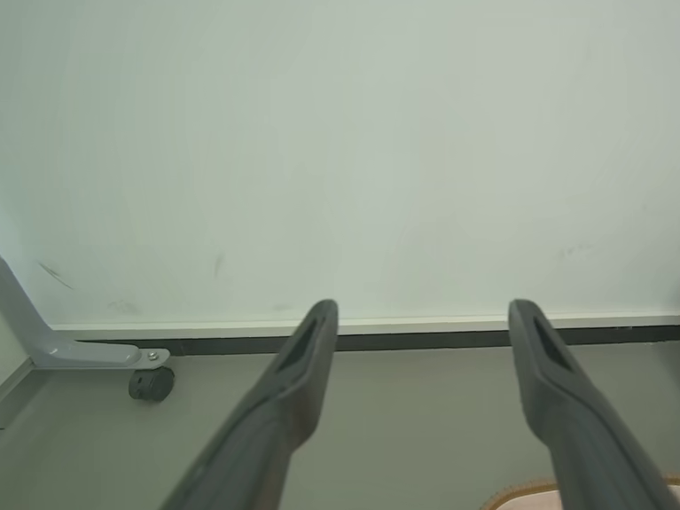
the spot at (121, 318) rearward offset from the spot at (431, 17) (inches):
10
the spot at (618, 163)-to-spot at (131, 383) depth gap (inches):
5
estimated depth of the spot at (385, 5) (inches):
21
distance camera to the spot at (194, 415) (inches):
27
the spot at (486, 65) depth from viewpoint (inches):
21
